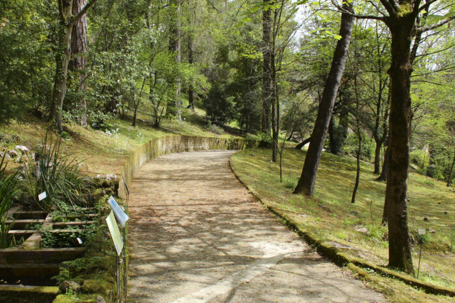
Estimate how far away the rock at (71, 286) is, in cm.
317.0
